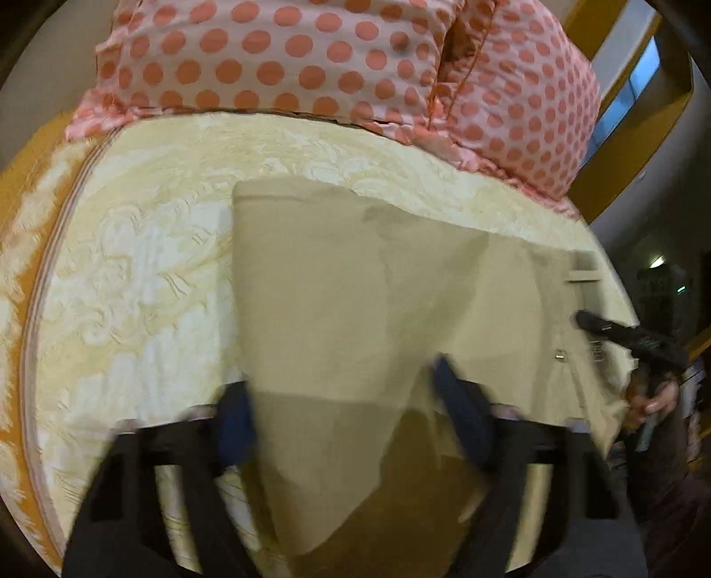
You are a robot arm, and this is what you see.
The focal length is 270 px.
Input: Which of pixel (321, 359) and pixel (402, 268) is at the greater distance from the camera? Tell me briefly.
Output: Farther: pixel (402, 268)
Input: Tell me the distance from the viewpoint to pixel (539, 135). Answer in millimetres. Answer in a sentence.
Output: The camera is 326mm from pixel (539, 135).
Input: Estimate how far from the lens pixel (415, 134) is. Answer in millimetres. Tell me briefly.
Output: Around 299mm.
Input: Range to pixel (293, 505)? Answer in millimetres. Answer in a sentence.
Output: It's about 84mm away.
